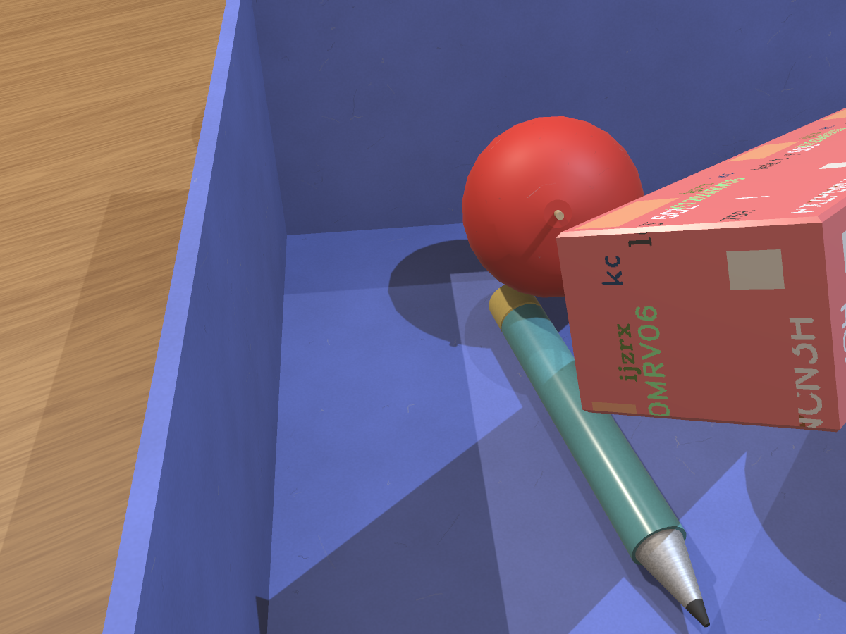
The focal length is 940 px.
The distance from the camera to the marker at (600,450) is 0.288 metres.
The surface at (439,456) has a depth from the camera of 0.309 metres.
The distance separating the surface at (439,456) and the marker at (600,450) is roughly 0.054 metres.
